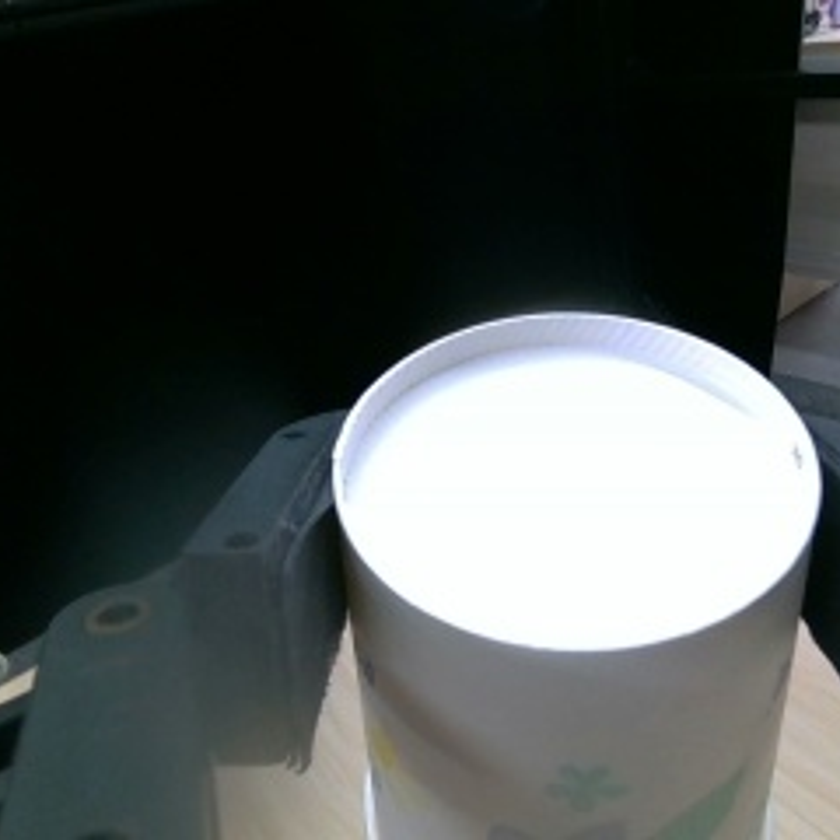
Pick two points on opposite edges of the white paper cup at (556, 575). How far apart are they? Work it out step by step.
Actual span: about 4.7 cm
Edges: (348, 575), (803, 575)
Span in pixels = 803 - 348 = 455 px
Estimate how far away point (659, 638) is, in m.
0.068
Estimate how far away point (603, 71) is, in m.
1.206
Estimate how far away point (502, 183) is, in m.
1.176
